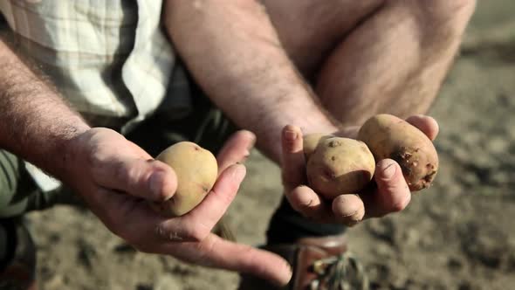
**How far away from the viewer does the potato located at (401, 148) sit? (in cm) A rough figure will do.**
87

**Tell me: pixel (37, 16) or pixel (340, 37), which is nearer the camera?**
pixel (37, 16)

**How far does pixel (347, 86) lie from the point of view of this shot? (in cm) A rough figure will do.**
110

